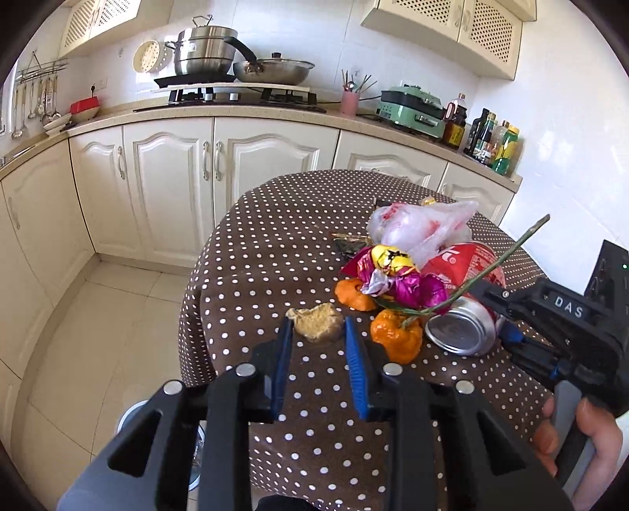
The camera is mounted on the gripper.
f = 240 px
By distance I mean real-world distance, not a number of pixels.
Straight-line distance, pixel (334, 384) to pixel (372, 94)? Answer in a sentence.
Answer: The distance from pixel (334, 384) to pixel (372, 94) is 133.5 cm.
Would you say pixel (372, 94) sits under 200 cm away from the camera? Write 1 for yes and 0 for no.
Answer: 1
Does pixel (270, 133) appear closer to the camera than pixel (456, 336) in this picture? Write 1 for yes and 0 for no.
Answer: 0
